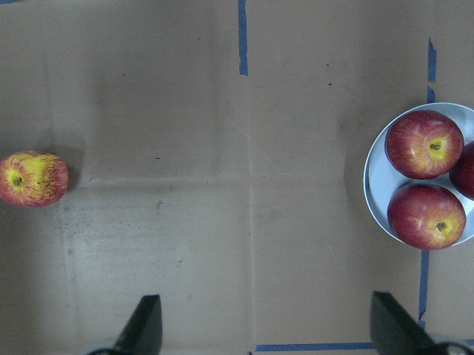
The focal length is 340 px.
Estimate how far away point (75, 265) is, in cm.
46.4
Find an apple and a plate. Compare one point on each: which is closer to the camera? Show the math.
Apple: at (33, 177), depth: about 38.8 cm
Plate: at (382, 180), depth: about 43.8 cm
Depths: 38.8 < 43.8
Answer: apple
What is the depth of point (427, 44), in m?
0.422
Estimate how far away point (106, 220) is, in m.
0.457
